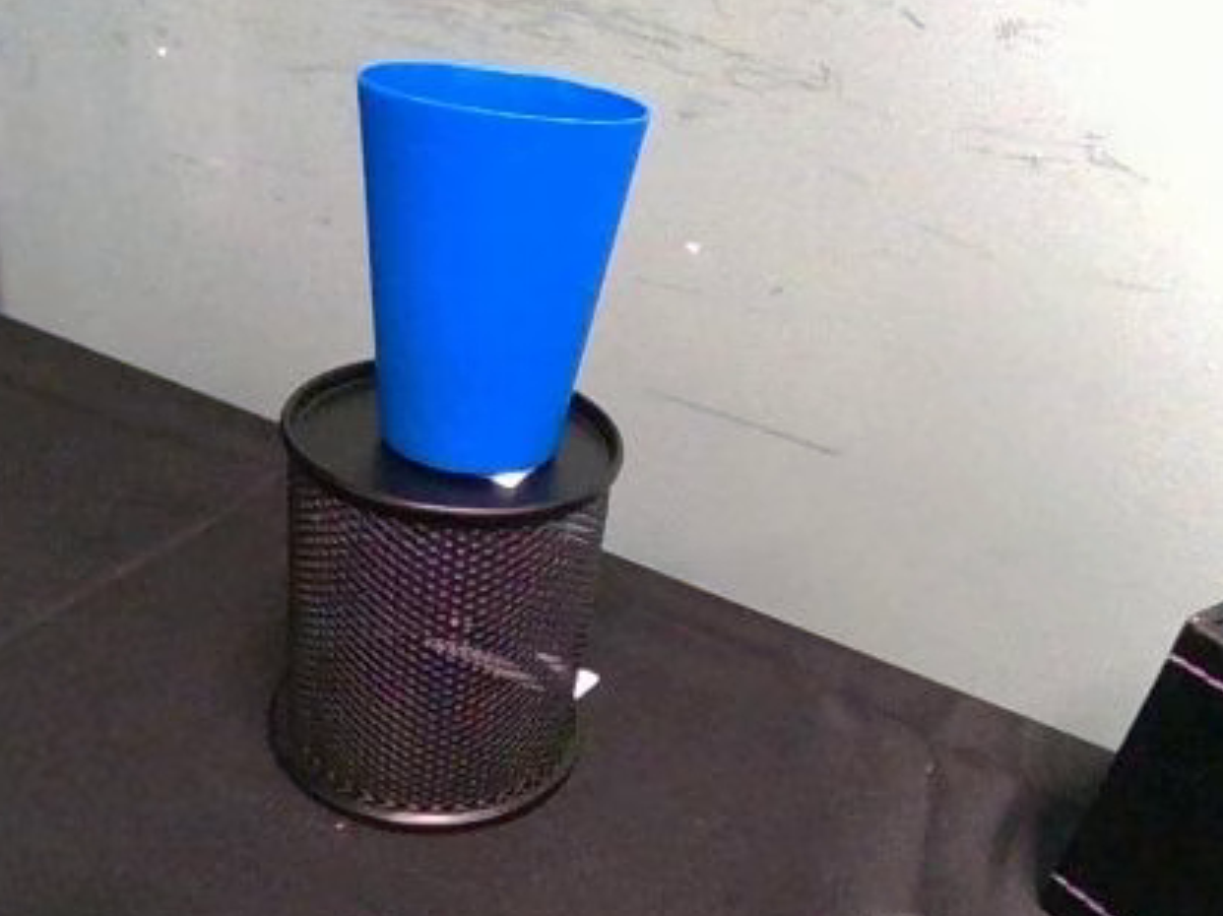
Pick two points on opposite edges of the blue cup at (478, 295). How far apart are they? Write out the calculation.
Real span ≈ 9.5 cm
Edges: (457, 472), (506, 73)
Span in pixels = √((506 − 457)² + (472 − 73)²) = 402 px
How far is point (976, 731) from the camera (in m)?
0.373
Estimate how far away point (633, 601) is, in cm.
41.1
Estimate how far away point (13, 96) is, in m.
0.856
